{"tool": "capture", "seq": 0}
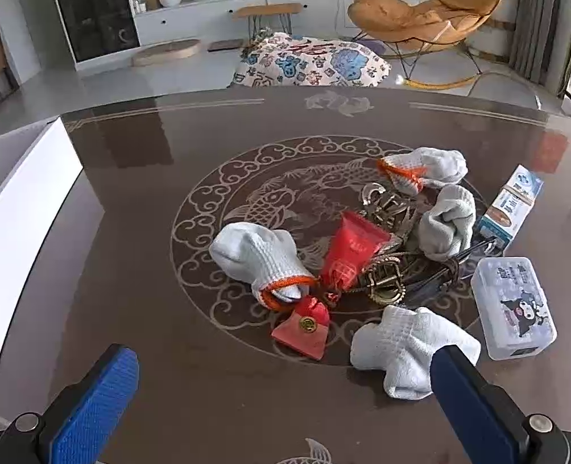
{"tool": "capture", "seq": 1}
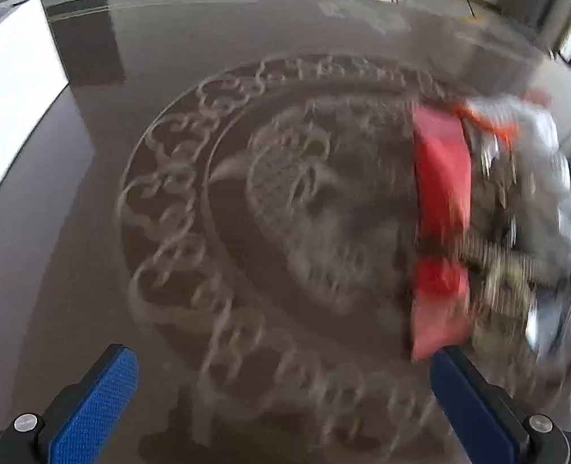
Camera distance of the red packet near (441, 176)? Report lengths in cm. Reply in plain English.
I'd estimate 15.2cm.

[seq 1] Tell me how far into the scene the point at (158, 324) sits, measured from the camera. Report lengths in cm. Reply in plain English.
It's 16.0cm away.

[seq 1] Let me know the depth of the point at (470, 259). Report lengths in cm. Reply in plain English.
Looks like 16.5cm.

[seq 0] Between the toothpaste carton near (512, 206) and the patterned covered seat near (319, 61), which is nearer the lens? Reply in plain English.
The toothpaste carton, by the look of it.

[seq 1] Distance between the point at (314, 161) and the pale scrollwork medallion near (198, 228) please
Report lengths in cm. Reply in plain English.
It's about 8.5cm.

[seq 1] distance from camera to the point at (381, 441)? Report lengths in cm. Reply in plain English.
13.9cm.

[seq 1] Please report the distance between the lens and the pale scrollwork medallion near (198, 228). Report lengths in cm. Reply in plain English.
Close to 19.0cm.

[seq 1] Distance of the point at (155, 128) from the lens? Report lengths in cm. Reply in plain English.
22.9cm.

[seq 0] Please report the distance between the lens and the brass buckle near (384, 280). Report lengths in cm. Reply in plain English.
That's 26.4cm.

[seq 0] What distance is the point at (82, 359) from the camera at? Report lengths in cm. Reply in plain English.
I'd estimate 26.7cm.

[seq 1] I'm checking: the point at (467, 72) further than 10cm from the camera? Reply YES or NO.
YES

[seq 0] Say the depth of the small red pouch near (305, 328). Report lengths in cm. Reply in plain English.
That's 25.9cm.

